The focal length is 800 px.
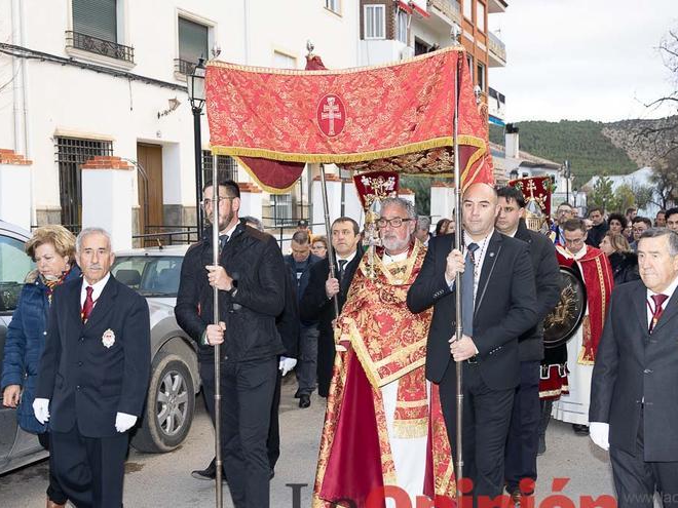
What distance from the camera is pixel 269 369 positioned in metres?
4.81

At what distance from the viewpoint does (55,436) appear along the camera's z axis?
446 centimetres

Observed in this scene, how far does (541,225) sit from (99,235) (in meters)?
5.13

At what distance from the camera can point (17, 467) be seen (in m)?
5.31

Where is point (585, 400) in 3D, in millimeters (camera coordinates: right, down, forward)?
(2188, 1306, 7079)

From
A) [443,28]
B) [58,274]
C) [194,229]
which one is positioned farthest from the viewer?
[443,28]

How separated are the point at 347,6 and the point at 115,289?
2227 cm

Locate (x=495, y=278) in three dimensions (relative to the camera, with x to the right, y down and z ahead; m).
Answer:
(0.87, 0.14, 4.44)

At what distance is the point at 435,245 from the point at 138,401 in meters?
1.86

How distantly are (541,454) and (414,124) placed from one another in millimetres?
3362

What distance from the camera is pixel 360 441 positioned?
4.97m

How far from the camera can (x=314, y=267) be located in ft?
21.3

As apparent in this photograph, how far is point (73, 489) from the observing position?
4.51 meters

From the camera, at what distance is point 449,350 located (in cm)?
449

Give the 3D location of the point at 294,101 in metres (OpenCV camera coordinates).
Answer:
(-0.27, -0.91, 4.81)

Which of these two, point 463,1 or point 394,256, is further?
point 463,1

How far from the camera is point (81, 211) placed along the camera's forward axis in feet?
47.3

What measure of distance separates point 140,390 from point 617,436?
250 centimetres

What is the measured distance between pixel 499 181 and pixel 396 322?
33767 mm

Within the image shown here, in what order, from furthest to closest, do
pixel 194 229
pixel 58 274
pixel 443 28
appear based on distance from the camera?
pixel 443 28, pixel 194 229, pixel 58 274

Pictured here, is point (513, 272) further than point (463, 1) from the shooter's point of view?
No

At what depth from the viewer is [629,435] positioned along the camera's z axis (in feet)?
12.6

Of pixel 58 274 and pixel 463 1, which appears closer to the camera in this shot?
pixel 58 274
